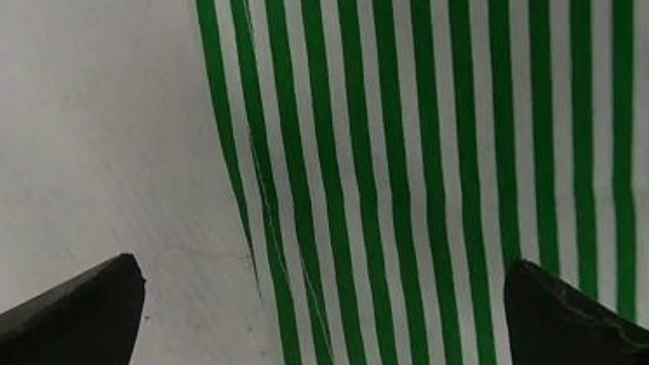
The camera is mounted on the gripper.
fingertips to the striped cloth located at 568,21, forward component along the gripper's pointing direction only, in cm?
~5.9 cm.

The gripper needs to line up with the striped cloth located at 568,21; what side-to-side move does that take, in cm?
6.0 cm right.

